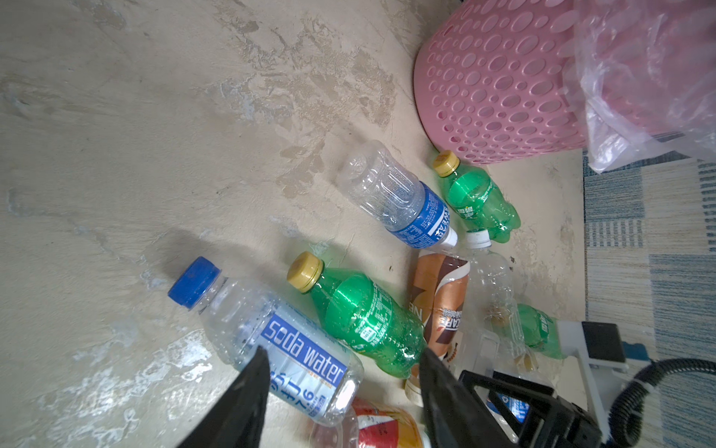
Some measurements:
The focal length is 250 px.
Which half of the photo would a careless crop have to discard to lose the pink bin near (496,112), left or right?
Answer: Right.
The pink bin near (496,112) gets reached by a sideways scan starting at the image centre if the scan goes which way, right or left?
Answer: Right.
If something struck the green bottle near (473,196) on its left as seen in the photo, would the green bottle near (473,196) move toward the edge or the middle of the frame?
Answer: The edge.
